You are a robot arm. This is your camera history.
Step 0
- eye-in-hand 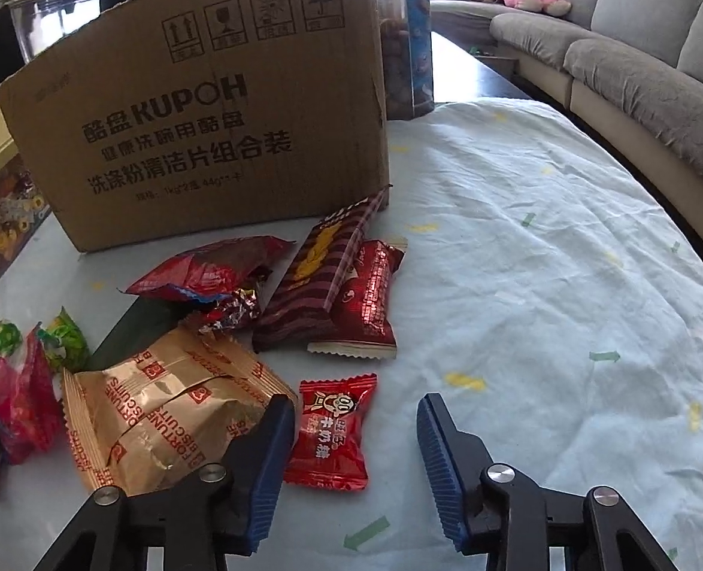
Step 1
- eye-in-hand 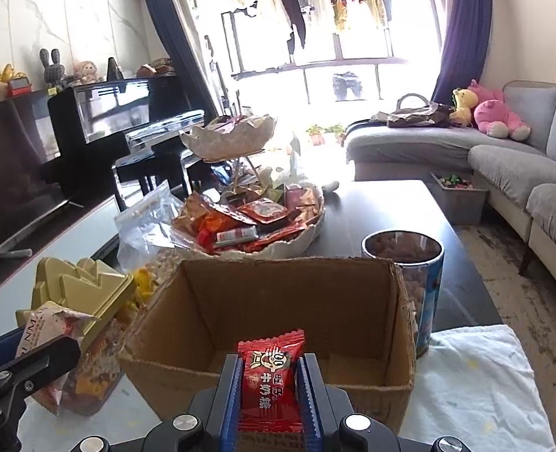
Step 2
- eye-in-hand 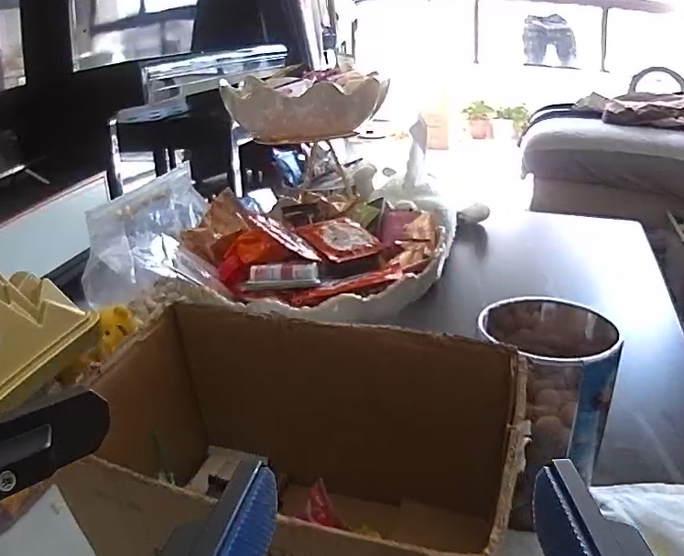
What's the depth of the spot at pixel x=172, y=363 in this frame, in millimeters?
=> Roughly 370 mm
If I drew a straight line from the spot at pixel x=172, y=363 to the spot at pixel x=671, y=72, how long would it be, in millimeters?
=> Roughly 3577 mm
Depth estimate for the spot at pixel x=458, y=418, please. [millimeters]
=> Roughly 324 mm
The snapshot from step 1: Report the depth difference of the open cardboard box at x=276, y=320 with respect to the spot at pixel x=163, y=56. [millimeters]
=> Roughly -2175 mm
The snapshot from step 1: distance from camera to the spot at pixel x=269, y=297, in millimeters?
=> Roughly 329 mm
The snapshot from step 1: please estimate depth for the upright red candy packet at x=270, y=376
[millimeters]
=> Roughly 102 mm
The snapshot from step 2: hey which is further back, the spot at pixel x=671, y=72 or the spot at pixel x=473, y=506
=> The spot at pixel x=671, y=72
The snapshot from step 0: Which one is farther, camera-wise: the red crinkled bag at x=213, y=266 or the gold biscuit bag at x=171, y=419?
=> The red crinkled bag
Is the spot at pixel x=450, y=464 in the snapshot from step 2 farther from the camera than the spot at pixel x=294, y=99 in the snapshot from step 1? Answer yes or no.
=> No
